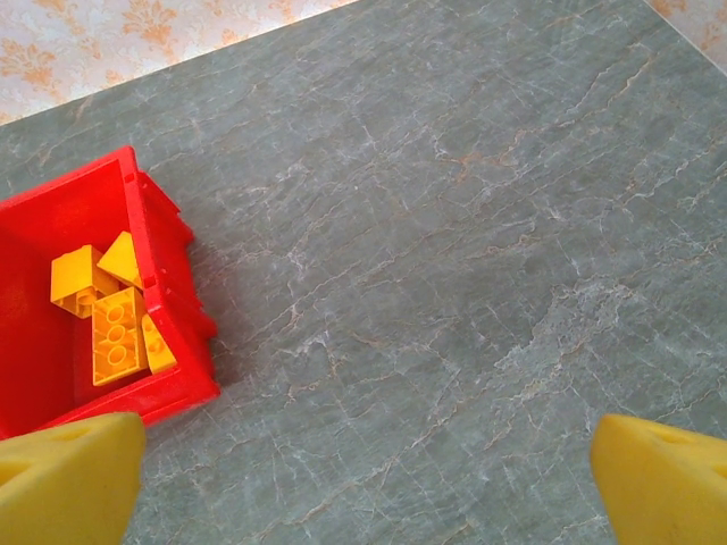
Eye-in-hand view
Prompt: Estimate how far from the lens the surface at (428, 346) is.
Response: Around 28.0 cm.

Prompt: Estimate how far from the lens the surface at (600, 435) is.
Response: Around 9.2 cm.

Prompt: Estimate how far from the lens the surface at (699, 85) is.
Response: Around 33.7 cm.

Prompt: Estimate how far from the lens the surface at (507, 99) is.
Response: Around 36.8 cm.

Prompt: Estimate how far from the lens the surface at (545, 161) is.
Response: Around 33.0 cm.

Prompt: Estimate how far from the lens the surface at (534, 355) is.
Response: Around 26.5 cm.

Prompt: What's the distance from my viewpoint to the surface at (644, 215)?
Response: 29.4 cm.

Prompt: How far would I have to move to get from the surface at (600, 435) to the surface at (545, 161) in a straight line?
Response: Straight line: 27.8 cm.

